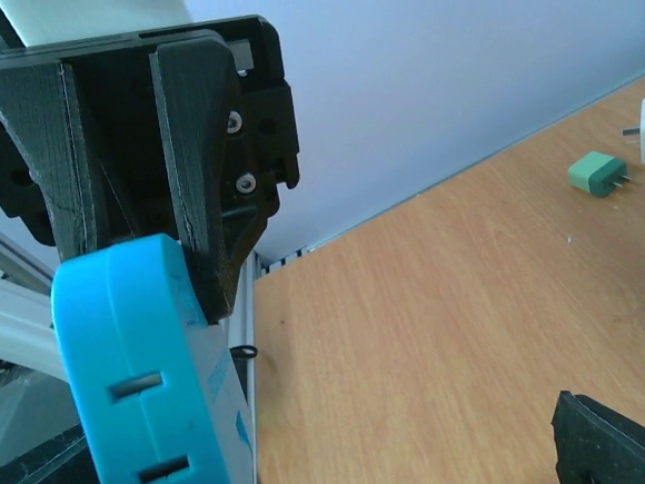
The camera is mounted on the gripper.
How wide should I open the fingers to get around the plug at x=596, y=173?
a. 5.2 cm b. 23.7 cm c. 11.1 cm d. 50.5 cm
a

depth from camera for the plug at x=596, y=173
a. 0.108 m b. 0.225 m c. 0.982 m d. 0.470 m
d

